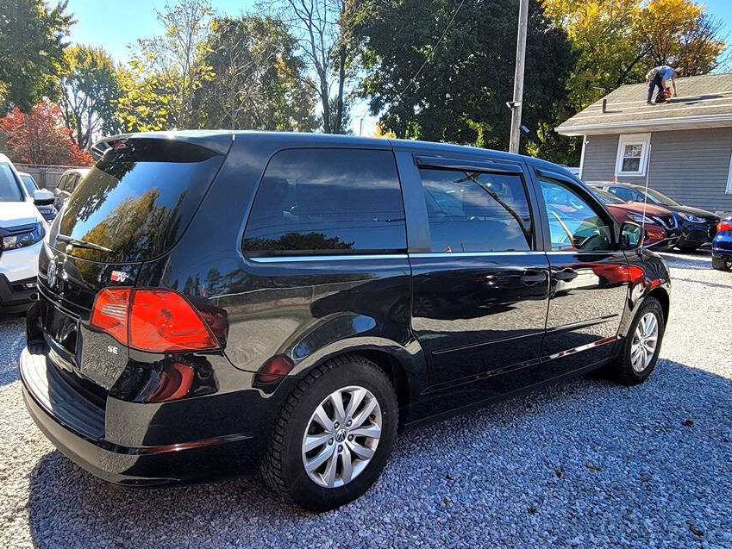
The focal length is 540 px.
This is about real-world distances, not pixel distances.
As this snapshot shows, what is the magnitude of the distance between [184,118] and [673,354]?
15.9 m

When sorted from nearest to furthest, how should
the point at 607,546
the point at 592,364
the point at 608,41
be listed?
the point at 607,546 → the point at 592,364 → the point at 608,41

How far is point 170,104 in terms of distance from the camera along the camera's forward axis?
1741 cm

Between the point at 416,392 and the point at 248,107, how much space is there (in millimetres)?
23185

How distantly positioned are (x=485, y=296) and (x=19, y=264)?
3976 millimetres

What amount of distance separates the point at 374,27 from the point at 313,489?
27778 mm

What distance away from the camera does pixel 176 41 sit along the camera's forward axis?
56.9 feet

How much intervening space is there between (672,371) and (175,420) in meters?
4.65

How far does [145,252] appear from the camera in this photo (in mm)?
2051

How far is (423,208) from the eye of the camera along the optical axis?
2908mm

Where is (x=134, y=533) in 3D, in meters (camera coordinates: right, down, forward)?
(-1.02, 1.14, 2.28)

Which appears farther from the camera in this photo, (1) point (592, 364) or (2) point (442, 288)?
(1) point (592, 364)

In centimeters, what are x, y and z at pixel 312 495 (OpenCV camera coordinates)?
(-25, 101, 248)

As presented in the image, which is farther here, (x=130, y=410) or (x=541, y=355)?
(x=541, y=355)

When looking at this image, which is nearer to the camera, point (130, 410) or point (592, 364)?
point (130, 410)

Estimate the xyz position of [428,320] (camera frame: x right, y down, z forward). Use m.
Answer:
(0.31, 0.23, 2.84)

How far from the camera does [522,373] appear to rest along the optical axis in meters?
3.55

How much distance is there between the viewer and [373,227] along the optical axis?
267cm

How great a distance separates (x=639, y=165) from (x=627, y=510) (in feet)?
56.6

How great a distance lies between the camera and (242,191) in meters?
2.22

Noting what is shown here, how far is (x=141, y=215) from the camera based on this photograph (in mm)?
2194

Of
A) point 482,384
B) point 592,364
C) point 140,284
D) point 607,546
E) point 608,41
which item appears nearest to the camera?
point 140,284

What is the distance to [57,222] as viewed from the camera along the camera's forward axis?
275 cm
